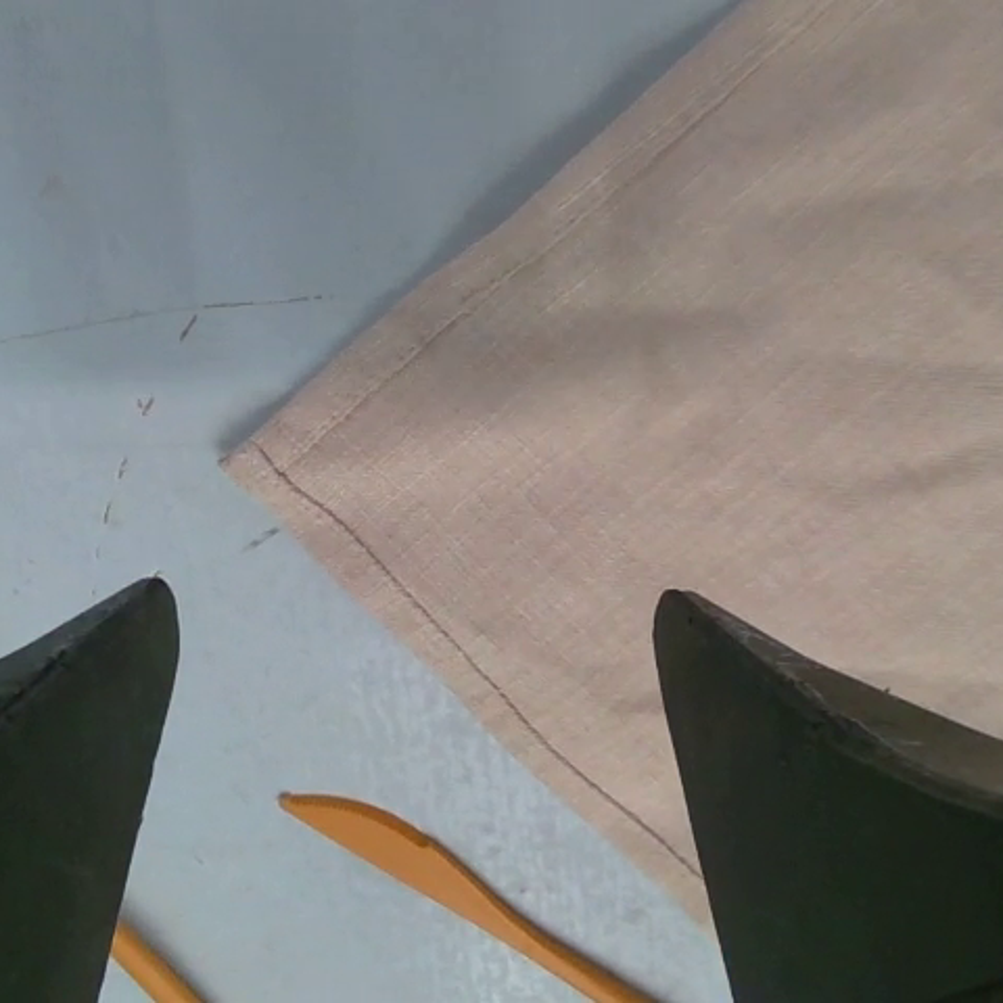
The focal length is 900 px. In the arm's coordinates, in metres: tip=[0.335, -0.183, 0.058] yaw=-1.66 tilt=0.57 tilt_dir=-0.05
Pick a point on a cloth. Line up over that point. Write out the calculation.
Cloth: at (847, 375)
Spot straight below the gripper: (416, 518)
Offset right in the image ≈ 0.089 m
Offset up in the image ≈ 0.032 m
Image right, in the arm's axes = (cos(yaw), sin(yaw)) = (cos(-1.66), sin(-1.66)) = (-0.089, -0.996)
Image up, in the arm's axes = (-sin(yaw), cos(yaw)) = (0.996, -0.089)
Move = offset right · image right + offset up · image up = 0.089 · (-0.089, -0.996) + 0.032 · (0.996, -0.089) = (0.024, -0.091) m
Goal = tip + move = (0.335, -0.183) + (0.024, -0.091) = (0.359, -0.274) m
Distance to move = √(0.024² + (-0.091)²) = 0.094 m
Lined up before the move (within 0.02 m)? 0.094 ≥ 0.02, so no
